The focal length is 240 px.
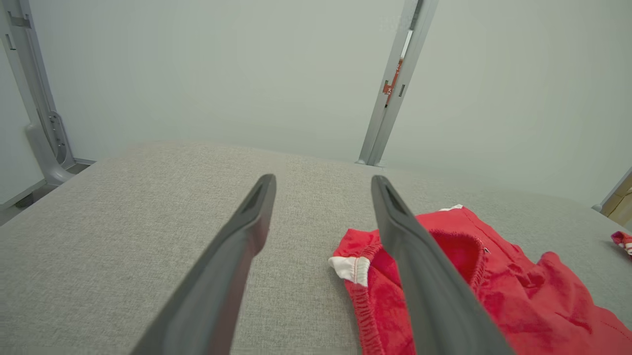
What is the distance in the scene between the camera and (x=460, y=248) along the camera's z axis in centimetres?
21.9

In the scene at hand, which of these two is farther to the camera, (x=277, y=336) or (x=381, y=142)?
(x=381, y=142)

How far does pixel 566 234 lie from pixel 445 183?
0.21 metres

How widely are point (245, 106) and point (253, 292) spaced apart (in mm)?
604

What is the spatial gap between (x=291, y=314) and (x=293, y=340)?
0.02 meters

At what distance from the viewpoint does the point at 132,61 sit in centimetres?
64.9

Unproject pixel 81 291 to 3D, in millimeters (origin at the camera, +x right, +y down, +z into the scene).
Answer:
(-192, 101, 186)

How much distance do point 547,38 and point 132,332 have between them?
3.353ft

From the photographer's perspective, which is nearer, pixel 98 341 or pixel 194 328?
pixel 194 328

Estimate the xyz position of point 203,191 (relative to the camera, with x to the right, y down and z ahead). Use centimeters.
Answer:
(-14.7, 3.0, 31.5)

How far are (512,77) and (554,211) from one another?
421 mm

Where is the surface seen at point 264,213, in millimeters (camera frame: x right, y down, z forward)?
(-18, 16, 87)

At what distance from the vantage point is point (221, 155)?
41.4cm

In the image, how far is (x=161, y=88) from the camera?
68.5 centimetres

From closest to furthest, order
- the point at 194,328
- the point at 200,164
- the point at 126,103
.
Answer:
1. the point at 194,328
2. the point at 200,164
3. the point at 126,103

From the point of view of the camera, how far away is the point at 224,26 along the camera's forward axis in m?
0.61

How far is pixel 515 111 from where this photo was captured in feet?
2.39

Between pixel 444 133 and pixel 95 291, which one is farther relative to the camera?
pixel 444 133

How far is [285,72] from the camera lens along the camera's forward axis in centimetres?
66.9

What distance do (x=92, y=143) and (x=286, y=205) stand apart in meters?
0.84

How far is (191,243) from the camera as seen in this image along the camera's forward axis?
0.24m

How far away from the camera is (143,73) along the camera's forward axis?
66.4 cm

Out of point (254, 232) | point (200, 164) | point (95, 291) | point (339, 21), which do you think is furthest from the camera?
point (339, 21)
